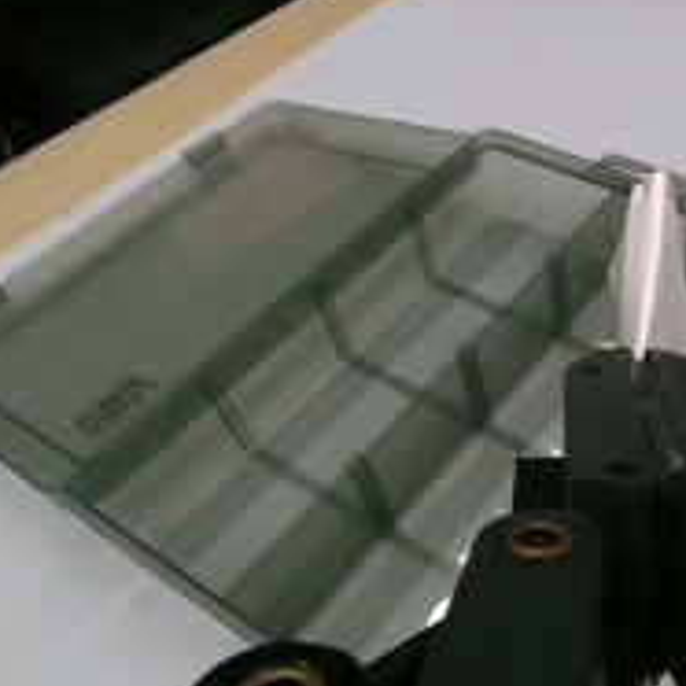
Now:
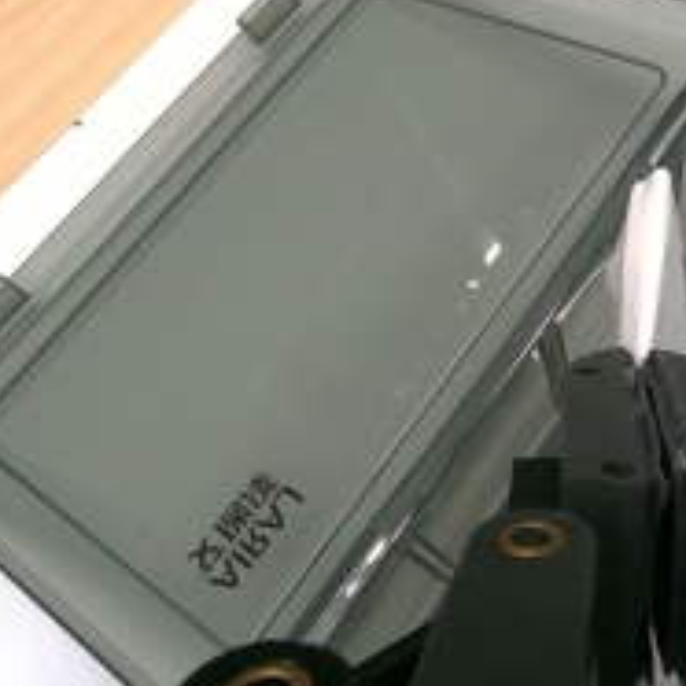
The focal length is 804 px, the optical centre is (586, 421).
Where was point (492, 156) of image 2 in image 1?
[330, 225]
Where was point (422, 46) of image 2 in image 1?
[299, 169]
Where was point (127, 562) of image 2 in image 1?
[35, 437]
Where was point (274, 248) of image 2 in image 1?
[178, 273]
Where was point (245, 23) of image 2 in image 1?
[188, 155]
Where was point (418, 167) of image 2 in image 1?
[282, 231]
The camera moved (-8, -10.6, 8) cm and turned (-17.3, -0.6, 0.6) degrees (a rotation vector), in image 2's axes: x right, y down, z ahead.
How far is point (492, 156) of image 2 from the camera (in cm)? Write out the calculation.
Match in image 1: (330, 225)
Lens distortion: small
Corrected for the turn = (330, 225) rotated by (17.3, 0.6, -0.6) degrees = (302, -58)
Disparity in y = -58 - 156 = -214 px
Pixels from centre = -58 - 421 = -479 px
Depth = (focal length * move down - pixels from centre * move ahead) / disparity = (804 * (-10.6) - (-479) * 8) / (-214) = (-8522.4 - (-3832)) / (-214) = -4690.4 / (-214) = 21.9 cm
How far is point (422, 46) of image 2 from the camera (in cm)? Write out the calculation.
Match in image 1: (299, 169)
Lens distortion: small
Corrected for the turn = (299, 169) rotated by (17.3, 0.6, -0.6) degrees = (259, -130)
Disparity in y = -130 - 46 = -176 px
Pixels from centre = -130 - 421 = -551 px
Depth = (focal length * move down - pixels from centre * move ahead) / disparity = (804 * (-10.6) - (-551) * 8) / (-176) = (-8522.4 - (-4408)) / (-176) = -4114.4 / (-176) = 23.4 cm
